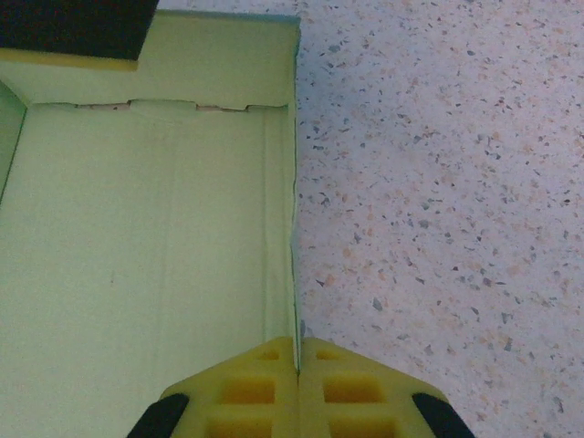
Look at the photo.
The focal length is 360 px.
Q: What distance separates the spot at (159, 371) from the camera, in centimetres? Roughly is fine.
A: The depth is 11cm.
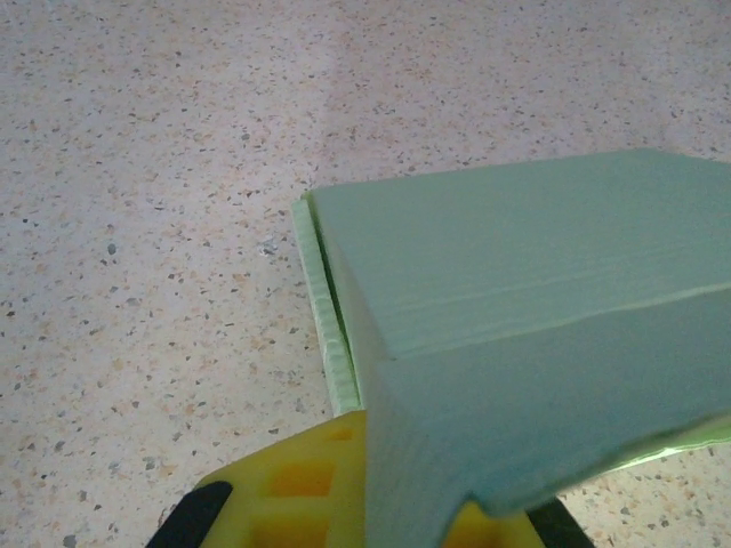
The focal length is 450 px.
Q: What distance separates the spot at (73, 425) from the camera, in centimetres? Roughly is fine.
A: The depth is 14cm.
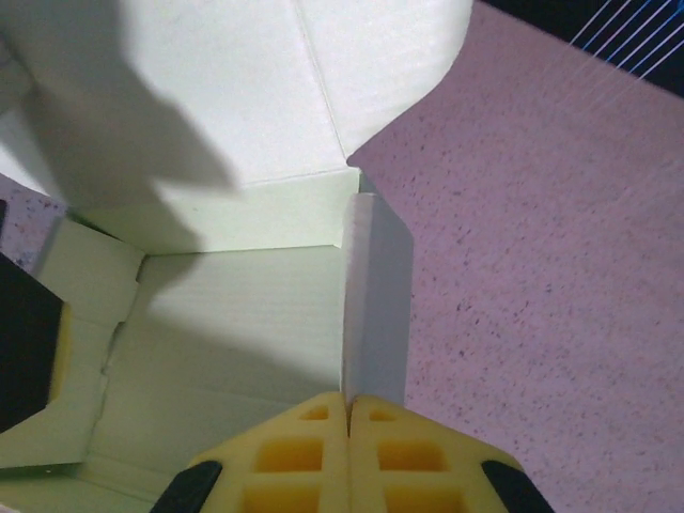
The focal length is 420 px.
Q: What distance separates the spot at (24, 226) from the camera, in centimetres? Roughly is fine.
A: The depth is 22cm.
